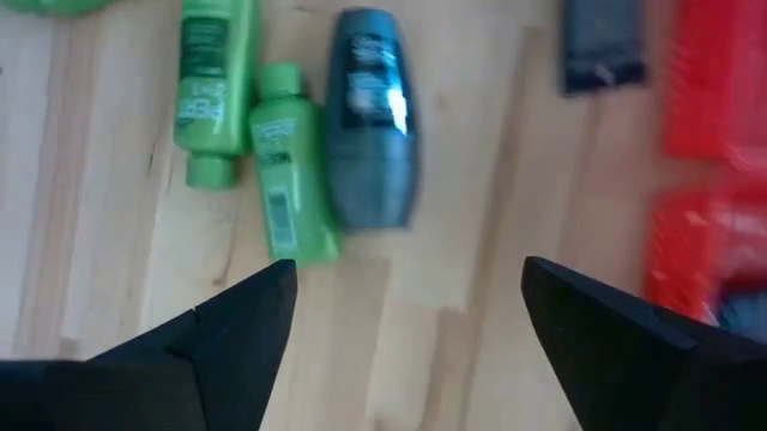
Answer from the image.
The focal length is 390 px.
Grasp planning: width of the green bottle at pixel (305, 235) (cm)? Digits only.
3.1

Length of the green bottle at pixel (305, 235) (longest side) (cm)? Digits only.
9.5

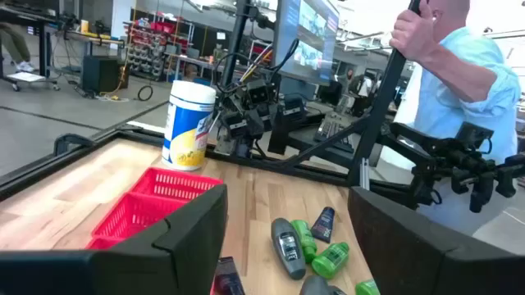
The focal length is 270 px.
Grasp planning: width of the grey-silver oval bottle at pixel (285, 238) (cm)? Digits only.
4.0

